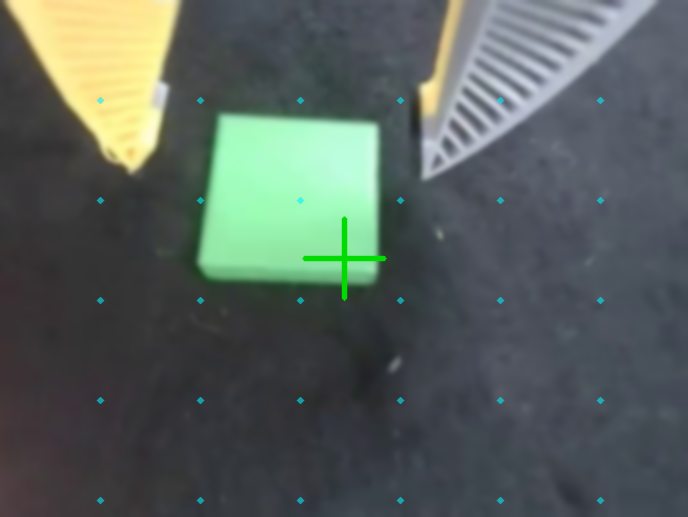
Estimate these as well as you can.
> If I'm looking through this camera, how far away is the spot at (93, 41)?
about 9.3 cm
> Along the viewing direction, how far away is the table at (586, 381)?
about 12.1 cm
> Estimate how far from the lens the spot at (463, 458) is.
about 11.6 cm
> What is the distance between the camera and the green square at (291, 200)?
about 12.1 cm
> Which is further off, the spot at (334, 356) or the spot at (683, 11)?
the spot at (683, 11)
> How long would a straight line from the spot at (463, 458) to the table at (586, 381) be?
about 3.1 cm
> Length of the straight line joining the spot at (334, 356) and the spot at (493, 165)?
about 5.9 cm
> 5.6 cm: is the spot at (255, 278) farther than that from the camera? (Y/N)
Y
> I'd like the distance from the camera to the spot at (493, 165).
about 13.7 cm
